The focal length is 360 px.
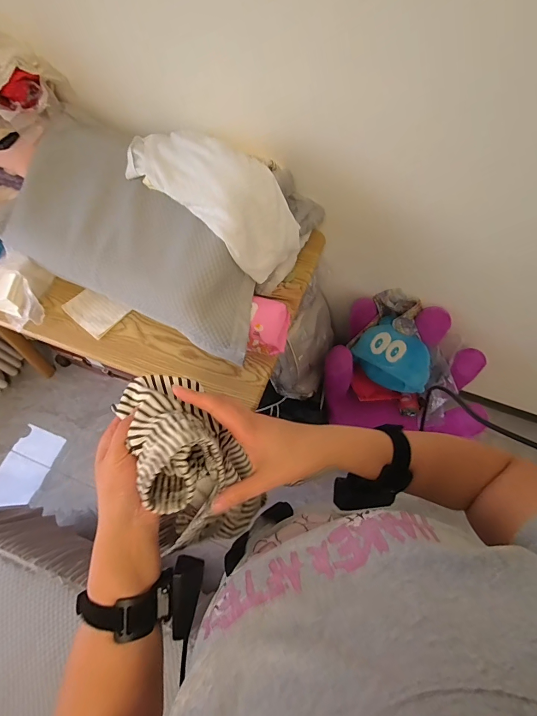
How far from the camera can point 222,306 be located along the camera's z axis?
78.1cm

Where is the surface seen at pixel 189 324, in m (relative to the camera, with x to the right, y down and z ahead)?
(-0.172, -0.073, 0.782)

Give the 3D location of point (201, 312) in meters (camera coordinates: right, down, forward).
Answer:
(-0.145, -0.098, 0.769)

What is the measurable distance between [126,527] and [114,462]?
63mm

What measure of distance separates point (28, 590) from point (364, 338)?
43.62 inches

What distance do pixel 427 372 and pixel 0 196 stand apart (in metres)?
1.31

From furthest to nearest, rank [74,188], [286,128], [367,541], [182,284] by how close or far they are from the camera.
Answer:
[286,128], [74,188], [182,284], [367,541]

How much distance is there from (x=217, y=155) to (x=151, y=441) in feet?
2.20

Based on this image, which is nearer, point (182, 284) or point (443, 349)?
point (182, 284)

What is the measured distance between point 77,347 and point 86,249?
239mm

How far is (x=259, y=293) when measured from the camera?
0.85 m

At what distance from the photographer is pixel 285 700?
200mm

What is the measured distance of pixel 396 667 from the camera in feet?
0.63

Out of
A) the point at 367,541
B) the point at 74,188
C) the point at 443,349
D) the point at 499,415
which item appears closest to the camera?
the point at 367,541

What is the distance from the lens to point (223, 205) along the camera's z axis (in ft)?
2.42

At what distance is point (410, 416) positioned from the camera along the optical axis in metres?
1.23

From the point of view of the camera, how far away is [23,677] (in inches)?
29.61

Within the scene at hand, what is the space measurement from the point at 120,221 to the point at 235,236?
0.29 meters

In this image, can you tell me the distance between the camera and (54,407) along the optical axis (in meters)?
1.53

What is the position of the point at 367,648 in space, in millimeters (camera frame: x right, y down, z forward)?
(58, 171, 210)

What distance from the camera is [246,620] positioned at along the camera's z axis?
24.7cm

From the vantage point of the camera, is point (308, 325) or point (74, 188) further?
point (308, 325)

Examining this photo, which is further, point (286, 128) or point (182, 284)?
point (286, 128)
